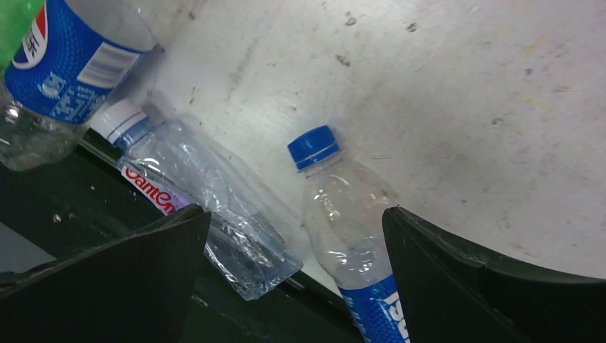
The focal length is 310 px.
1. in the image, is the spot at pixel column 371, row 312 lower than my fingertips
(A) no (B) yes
B
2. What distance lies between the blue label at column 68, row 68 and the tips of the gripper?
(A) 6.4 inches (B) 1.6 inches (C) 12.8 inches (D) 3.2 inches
A
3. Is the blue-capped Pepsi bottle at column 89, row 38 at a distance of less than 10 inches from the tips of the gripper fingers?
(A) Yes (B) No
A
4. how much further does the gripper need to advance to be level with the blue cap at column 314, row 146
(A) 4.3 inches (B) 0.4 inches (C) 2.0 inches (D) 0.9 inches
C
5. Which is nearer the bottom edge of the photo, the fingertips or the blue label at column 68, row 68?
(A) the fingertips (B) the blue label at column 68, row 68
A
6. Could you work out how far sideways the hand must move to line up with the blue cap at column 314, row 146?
0.5 inches right
